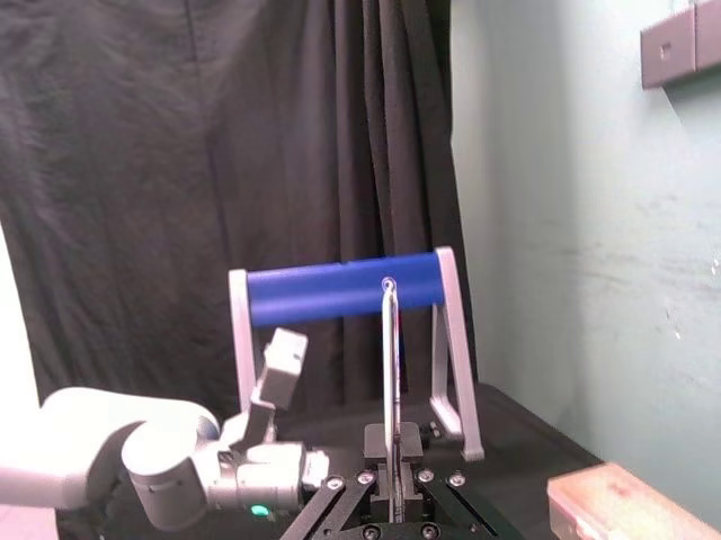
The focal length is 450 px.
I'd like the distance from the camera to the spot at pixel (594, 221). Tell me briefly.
Somewhere near 879 mm.
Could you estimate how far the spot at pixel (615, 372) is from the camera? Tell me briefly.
Depth: 880 mm.
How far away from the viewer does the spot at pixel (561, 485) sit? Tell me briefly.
Approximately 440 mm.
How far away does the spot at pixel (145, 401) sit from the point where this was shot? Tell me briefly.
Roughly 432 mm from the viewpoint.
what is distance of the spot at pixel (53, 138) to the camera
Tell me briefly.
1251 mm or so.
